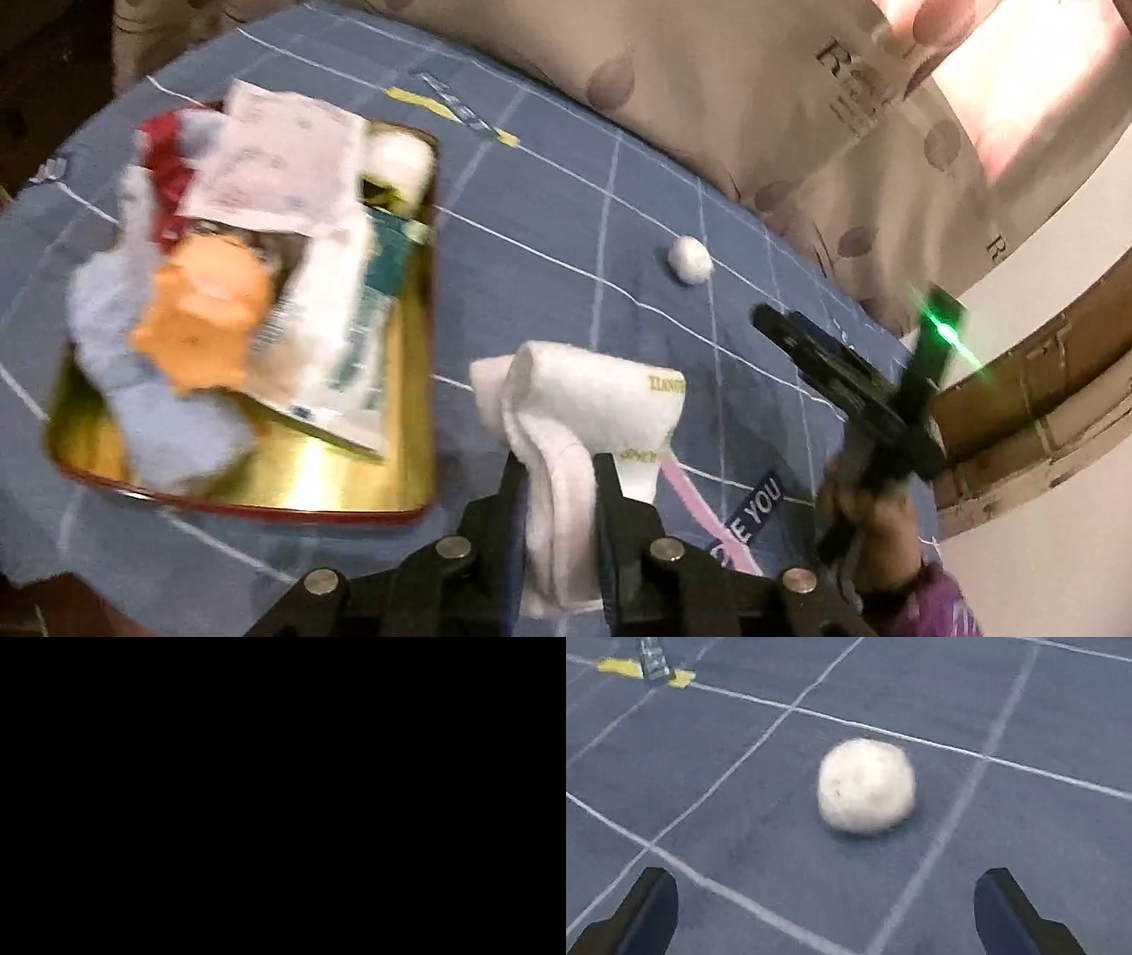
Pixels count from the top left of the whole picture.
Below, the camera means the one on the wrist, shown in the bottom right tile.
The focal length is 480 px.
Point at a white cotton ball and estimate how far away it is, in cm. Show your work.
Position in the image: (868, 788)
Edge pixels: (817, 786), (916, 789)
Size in pixels = √((916 - 817)² + (789 - 786)²) = 99 px
Real size ≈ 4.3 cm
Depth = focal length · real size / size in pixels = 480 · 4.3 / 99 = 20.8 cm
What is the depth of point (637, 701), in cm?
35.4
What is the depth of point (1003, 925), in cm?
9.2
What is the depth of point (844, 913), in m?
0.189
